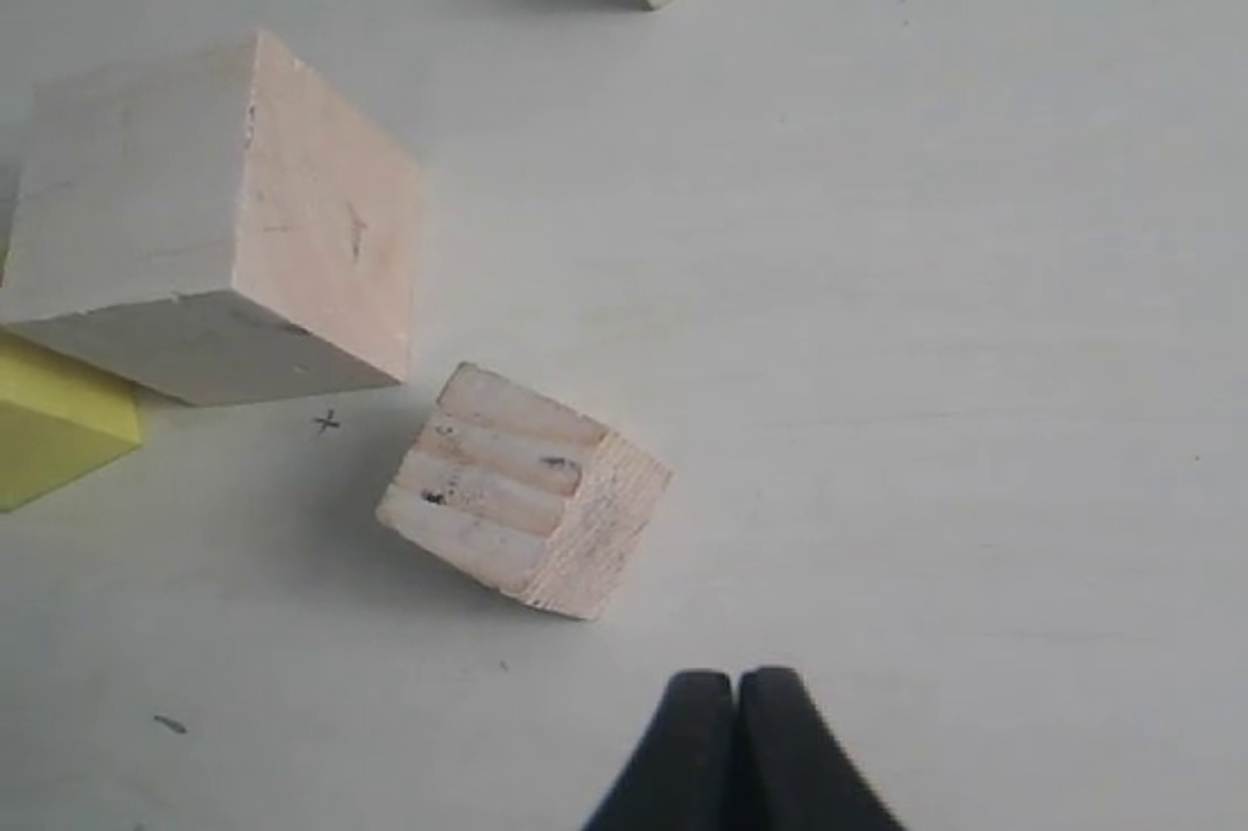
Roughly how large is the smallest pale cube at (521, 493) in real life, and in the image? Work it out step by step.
Real size: about 6.7 cm
Edge pixels: (417, 441), (632, 549)
Size in pixels = sqrt((632 - 417)^2 + (549 - 441)^2) = 241 px
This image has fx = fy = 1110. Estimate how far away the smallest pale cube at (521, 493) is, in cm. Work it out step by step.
Distance = focal length * real size / size in pixels = 1110 * 6.7 / 241 = 30.9 cm
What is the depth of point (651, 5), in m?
0.372
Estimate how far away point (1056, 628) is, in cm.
28.5
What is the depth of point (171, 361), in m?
0.342
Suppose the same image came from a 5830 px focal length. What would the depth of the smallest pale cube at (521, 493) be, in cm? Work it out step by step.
Distance = focal length * real size / size in pixels = 5830 * 6.7 / 241 = 162.1 cm
